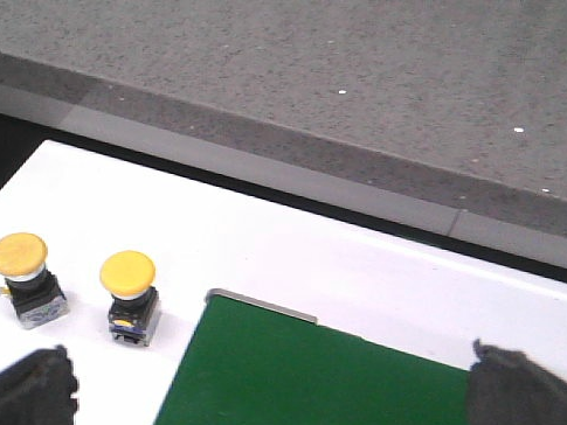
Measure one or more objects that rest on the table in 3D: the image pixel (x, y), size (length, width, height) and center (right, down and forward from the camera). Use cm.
1. small bottle: [129, 276], [3.5, 3.4, 7.5], [-11.1, 6.8, 41.8] cm

